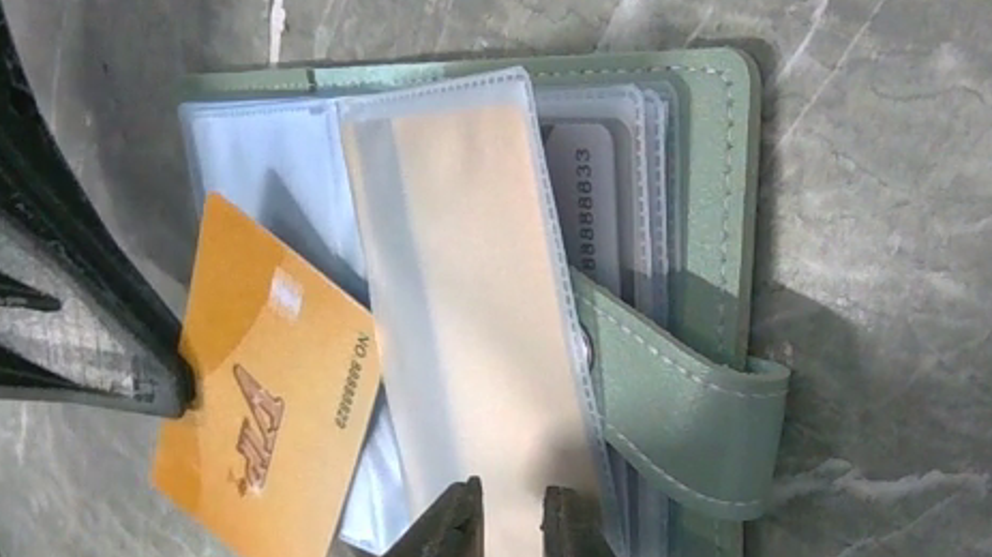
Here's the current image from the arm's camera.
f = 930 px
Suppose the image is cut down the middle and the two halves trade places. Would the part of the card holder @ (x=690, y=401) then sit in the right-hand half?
No
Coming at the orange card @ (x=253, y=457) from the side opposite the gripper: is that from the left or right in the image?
Left
